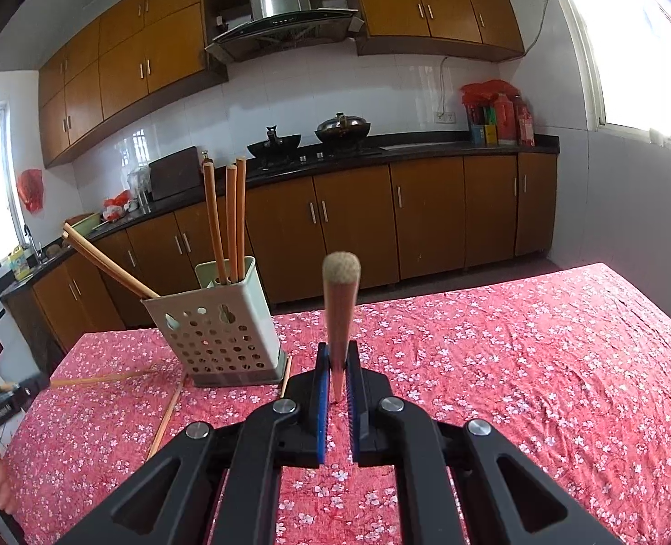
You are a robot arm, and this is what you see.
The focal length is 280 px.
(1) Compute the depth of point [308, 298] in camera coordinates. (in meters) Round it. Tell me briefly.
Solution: Point [308, 298] is at a depth of 1.62 meters.
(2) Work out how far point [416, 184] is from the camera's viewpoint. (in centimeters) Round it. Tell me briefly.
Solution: Point [416, 184] appears at a camera distance of 133 centimeters.
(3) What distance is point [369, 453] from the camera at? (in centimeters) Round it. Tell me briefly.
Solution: Point [369, 453] has a depth from the camera of 6 centimeters.
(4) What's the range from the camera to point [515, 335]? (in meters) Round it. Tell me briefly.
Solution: Point [515, 335] lies at roughly 0.31 meters from the camera.
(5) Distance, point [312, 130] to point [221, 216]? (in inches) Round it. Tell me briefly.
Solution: Measured in 3D, the distance from point [312, 130] to point [221, 216] is 34 inches.
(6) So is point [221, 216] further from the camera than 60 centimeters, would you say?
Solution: Yes.
